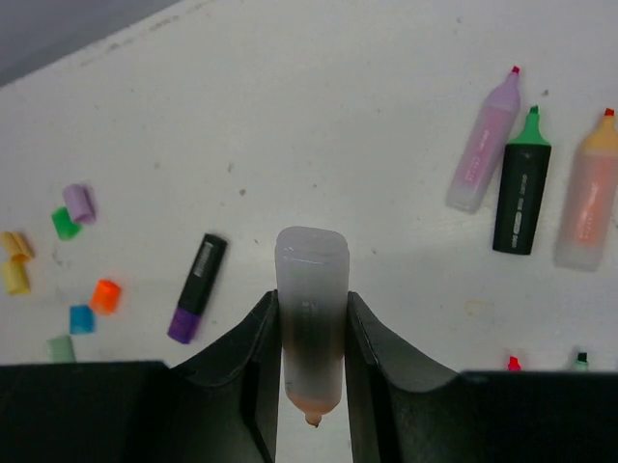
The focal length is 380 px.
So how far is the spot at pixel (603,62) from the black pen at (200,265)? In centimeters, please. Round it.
34
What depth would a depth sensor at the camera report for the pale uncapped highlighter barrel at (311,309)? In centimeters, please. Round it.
13
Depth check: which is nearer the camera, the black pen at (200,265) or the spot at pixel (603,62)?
spot at pixel (603,62)
